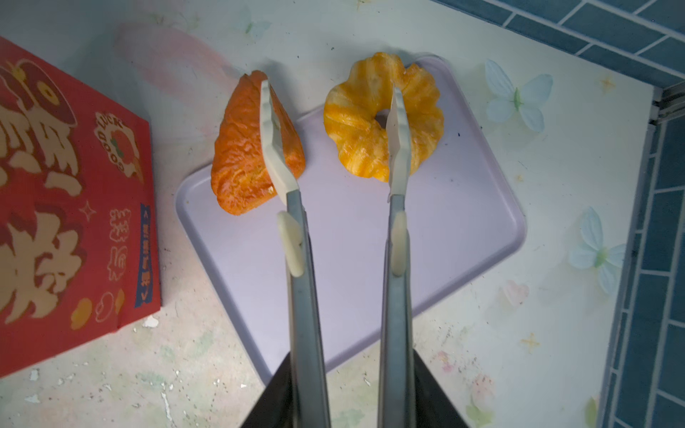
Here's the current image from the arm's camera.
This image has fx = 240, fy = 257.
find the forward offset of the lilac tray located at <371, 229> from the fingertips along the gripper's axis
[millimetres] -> approximately 210 mm
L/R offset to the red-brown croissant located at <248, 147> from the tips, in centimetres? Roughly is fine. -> left: 10 cm
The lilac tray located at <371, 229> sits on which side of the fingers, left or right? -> right
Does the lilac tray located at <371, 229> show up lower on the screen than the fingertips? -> no
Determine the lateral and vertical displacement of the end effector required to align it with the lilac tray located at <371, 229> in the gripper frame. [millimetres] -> right: 32 mm, down: 57 mm
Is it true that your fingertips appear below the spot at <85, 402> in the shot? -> no
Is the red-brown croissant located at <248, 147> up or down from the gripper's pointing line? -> up
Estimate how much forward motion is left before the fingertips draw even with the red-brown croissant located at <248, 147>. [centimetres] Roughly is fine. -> approximately 19 cm
